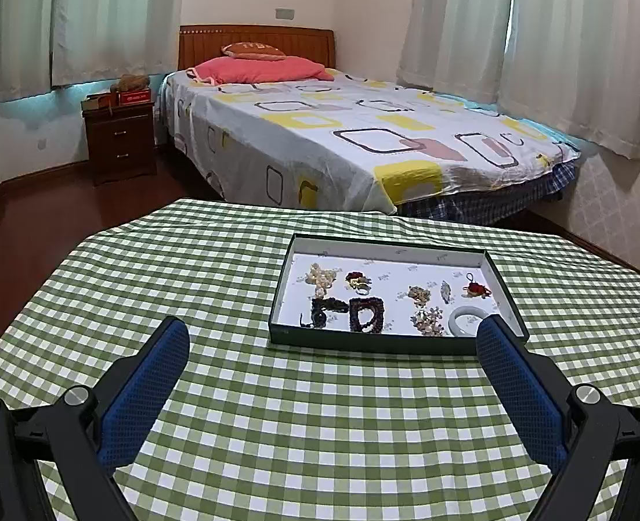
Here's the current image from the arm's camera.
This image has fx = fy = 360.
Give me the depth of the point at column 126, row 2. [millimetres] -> I'd estimate 1596 millimetres.
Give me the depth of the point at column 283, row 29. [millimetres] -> I'd estimate 2386 millimetres.
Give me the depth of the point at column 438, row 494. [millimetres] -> I'd estimate 267 millimetres.
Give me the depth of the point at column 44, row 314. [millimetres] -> I'd estimate 401 millimetres.
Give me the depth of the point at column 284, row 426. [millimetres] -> I'd estimate 332 millimetres.
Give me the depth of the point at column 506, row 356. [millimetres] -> I'd estimate 91 millimetres.
